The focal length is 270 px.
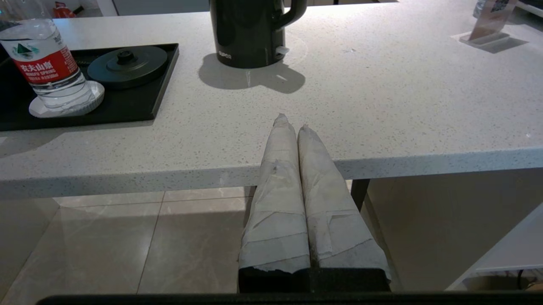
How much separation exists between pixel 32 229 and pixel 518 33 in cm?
167.1

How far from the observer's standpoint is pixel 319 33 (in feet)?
1.80

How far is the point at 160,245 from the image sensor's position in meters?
1.08

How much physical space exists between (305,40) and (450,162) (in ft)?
1.14

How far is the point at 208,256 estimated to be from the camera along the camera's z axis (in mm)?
1050

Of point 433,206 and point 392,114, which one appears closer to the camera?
point 392,114

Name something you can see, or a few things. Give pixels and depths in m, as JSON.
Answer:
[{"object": "black kettle", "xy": [248, 34], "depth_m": 0.431}]

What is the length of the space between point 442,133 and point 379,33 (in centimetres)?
30.2

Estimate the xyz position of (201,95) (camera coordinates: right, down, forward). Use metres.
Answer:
(-0.107, -0.085, 0.410)

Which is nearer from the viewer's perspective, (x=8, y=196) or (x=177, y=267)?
(x=8, y=196)

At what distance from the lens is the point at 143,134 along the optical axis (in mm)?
353

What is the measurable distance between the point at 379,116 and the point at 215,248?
0.91 meters

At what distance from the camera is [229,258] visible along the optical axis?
104.5 centimetres

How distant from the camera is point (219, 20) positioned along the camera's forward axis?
43.0 centimetres

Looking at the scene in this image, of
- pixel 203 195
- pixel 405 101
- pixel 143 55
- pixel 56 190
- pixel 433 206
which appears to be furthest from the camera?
pixel 203 195

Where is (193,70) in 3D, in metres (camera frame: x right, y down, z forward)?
(-0.136, -0.142, 0.467)

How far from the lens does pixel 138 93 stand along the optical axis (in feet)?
1.38

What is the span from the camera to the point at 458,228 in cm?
64.2
